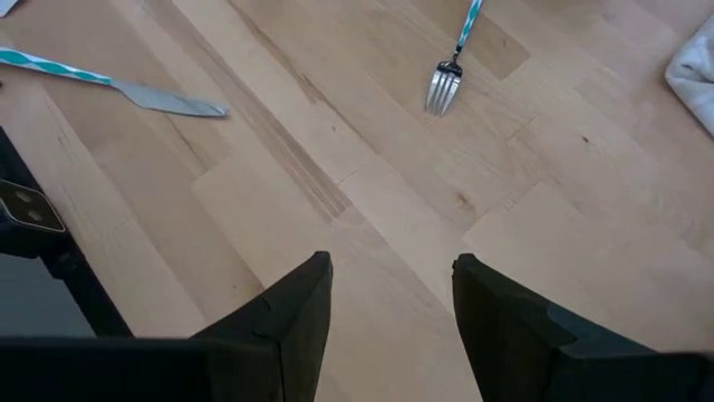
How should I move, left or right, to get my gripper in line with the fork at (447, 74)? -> Right
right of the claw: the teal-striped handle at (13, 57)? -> Nope
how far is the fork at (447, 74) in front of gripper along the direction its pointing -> 245 millimetres
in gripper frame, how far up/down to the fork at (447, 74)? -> Up 51 millimetres
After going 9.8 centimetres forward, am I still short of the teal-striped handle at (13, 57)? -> Yep
